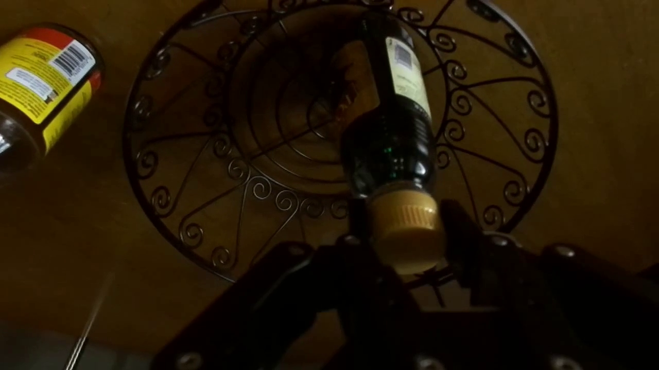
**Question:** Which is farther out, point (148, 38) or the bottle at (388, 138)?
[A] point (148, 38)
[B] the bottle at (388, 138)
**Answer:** [A] point (148, 38)

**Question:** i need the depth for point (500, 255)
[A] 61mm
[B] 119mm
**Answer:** [B] 119mm

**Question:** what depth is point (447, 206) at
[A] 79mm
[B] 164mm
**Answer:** [B] 164mm

